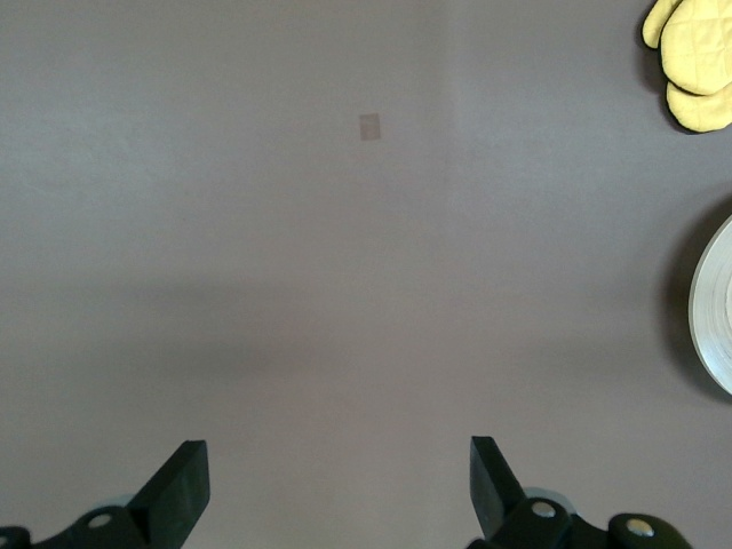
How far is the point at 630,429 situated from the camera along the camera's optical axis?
588mm

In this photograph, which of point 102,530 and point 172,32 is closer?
point 102,530

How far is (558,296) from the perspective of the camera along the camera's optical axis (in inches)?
22.01

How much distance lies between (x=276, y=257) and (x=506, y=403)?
0.352 m

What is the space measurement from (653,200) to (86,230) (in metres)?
0.701

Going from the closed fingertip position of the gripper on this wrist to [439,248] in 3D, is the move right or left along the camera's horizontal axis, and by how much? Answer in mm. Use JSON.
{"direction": "right", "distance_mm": 97}

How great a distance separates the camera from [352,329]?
1.850ft

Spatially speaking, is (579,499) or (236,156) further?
(579,499)

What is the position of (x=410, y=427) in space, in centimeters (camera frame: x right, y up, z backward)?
(5.3, -19.5, -58.6)

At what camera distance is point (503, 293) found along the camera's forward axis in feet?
1.830

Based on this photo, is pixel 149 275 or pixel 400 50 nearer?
pixel 400 50

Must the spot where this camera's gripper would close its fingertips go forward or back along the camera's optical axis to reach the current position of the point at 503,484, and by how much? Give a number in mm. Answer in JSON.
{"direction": "back", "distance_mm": 48}

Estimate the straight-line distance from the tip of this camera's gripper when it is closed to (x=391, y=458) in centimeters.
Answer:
46.6

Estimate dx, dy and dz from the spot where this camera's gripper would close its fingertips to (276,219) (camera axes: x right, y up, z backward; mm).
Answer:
(-104, 136, -378)

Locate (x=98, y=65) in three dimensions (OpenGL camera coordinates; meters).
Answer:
(-0.317, 0.251, -0.514)

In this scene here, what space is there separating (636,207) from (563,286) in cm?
13.0

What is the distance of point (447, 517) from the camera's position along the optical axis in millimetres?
608

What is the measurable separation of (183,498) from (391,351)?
44.7cm

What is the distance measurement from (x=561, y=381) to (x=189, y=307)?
1.604 feet

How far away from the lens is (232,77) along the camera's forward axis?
517 mm

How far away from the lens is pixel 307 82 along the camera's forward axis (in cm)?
51.8

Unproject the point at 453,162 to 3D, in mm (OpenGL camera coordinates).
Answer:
(101, 140, -533)

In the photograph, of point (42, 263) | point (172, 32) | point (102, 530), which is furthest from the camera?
point (42, 263)

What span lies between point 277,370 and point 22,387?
0.337 metres

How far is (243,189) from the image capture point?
0.537m

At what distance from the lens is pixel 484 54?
1.686 ft

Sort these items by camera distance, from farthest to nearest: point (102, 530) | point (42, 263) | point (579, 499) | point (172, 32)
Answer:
1. point (579, 499)
2. point (42, 263)
3. point (172, 32)
4. point (102, 530)
